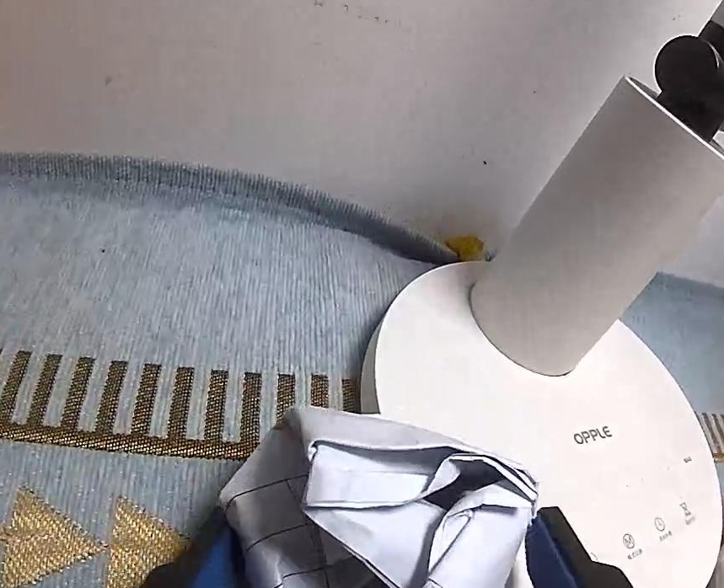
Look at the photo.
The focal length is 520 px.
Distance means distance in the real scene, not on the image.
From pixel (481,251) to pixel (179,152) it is 14.0 cm.
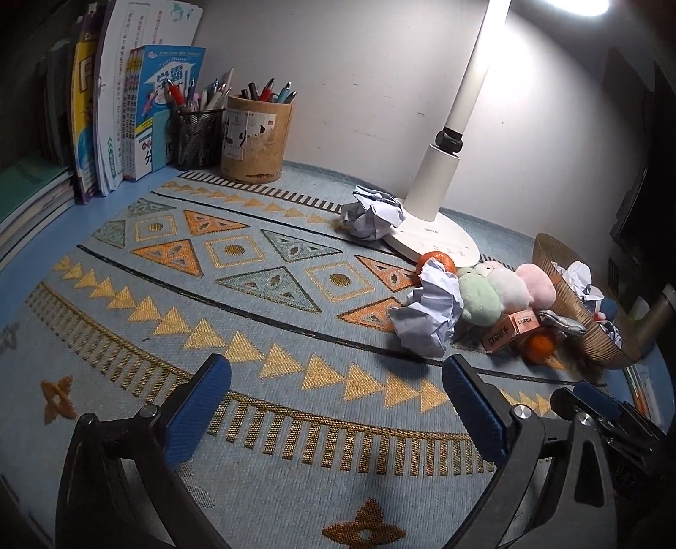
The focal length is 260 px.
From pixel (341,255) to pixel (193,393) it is 20.3 cm.
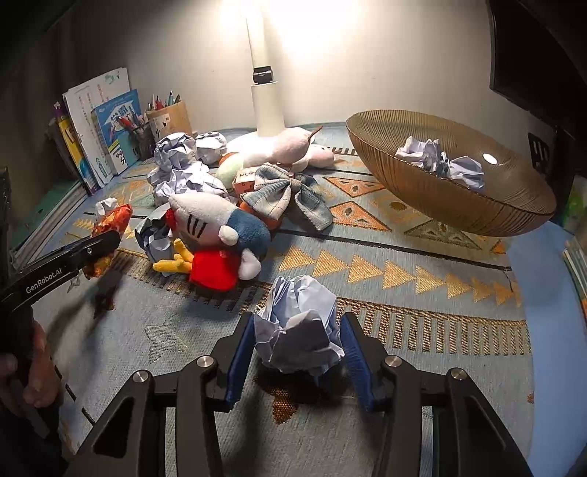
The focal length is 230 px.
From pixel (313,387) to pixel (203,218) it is 12.8 cm.
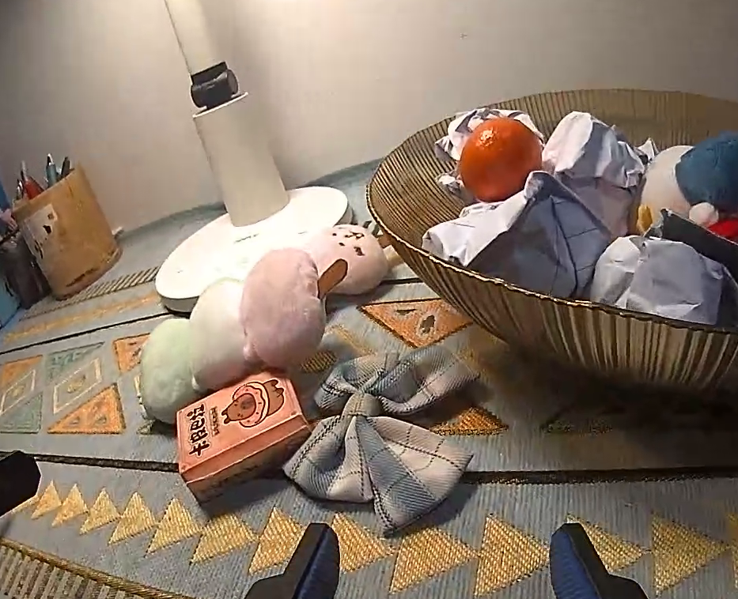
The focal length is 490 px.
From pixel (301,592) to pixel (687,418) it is 14.8 cm.
